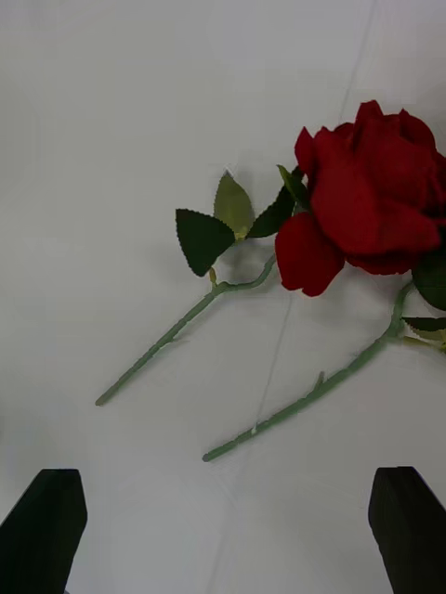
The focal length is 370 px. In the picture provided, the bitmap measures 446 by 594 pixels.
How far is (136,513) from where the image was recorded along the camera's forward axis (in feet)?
1.051

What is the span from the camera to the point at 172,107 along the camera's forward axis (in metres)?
0.271

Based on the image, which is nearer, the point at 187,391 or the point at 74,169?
the point at 187,391

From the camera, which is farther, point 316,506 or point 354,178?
point 316,506

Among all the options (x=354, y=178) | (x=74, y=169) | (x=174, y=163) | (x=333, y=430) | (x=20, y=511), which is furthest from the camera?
(x=74, y=169)

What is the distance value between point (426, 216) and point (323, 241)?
0.048 metres

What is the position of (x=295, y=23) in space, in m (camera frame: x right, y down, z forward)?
(0.049, -0.174, 0.228)

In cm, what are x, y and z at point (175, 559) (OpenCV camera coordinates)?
(-3.7, 22.1, 30.6)

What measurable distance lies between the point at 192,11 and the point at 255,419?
0.971ft

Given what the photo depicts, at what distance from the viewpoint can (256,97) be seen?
0.796 ft

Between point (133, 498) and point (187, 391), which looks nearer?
point (187, 391)

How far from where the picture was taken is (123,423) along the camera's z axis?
12.51 inches

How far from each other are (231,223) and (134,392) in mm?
164

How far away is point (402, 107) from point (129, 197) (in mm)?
200

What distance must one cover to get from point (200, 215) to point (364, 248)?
3.33 inches

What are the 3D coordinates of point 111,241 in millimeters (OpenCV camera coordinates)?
(-90, -48, 307)

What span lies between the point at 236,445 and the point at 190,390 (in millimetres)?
54

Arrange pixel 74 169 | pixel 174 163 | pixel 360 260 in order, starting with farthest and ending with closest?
pixel 74 169 > pixel 174 163 > pixel 360 260

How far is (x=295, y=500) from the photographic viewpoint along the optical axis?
0.835 ft

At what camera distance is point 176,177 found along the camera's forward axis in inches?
10.81

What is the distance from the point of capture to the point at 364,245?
166mm

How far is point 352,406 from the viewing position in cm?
23.2

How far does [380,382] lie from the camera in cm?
22.4
